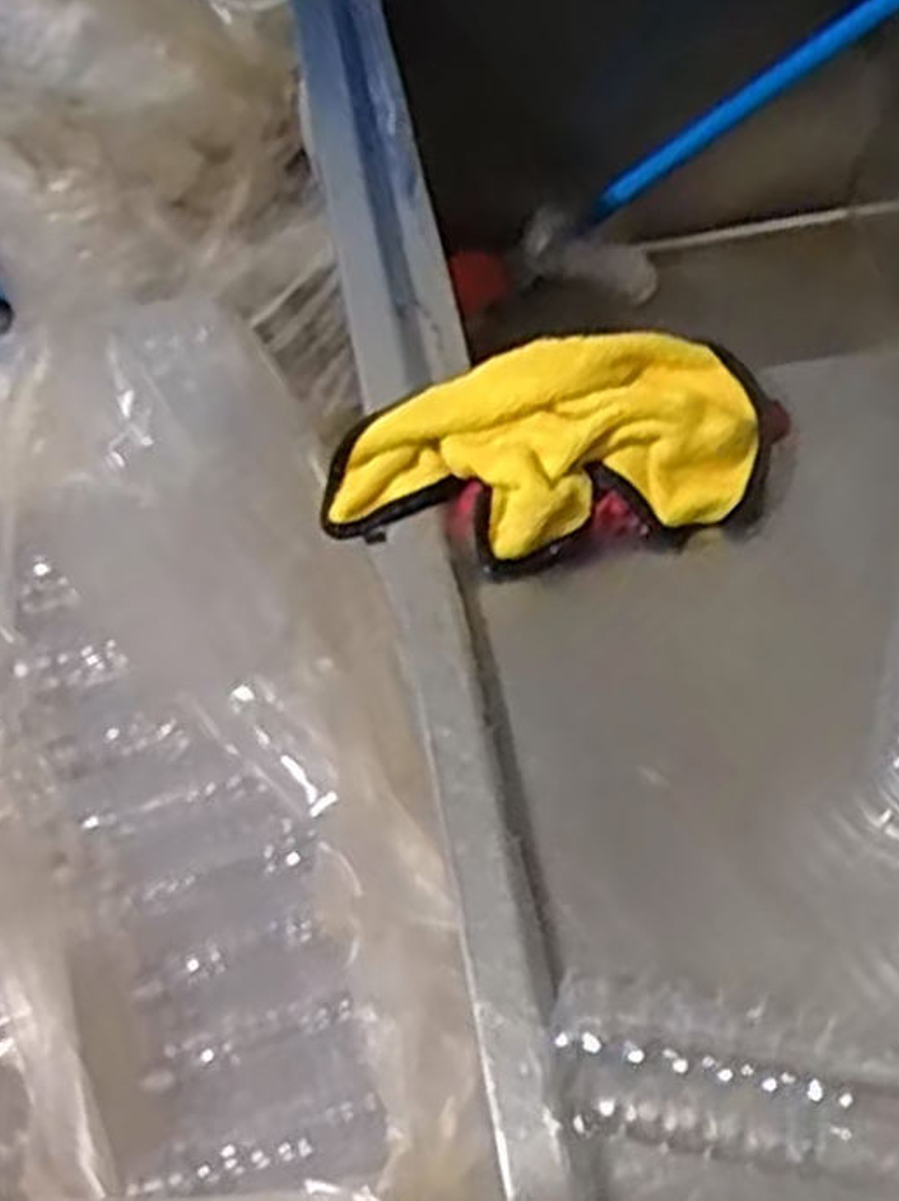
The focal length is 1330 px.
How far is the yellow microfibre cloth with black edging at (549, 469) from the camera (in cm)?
64.9
